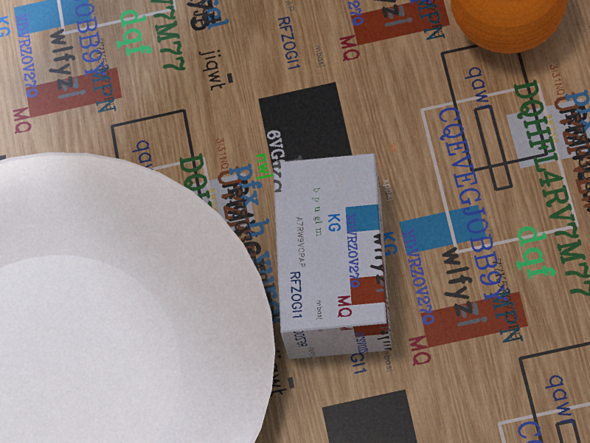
Input: How far away from the viewer does the box @ (331, 257) sit, in cm?
Output: ~114.9 cm
Input: Say the depth of the point at (116, 382). (in cm)
Output: ~116.8 cm
Input: What's the camera's distance to the point at (361, 333), in cm?
Output: ~114.0 cm
Input: Tell me if the point at (285, 289) is beyond 300 cm from the camera.
Output: nope
Input: What's the depth to the point at (208, 272), in cm?
Output: ~117.9 cm
Input: For this image, determine the depth of the point at (89, 187). (in cm)
Output: ~120.8 cm
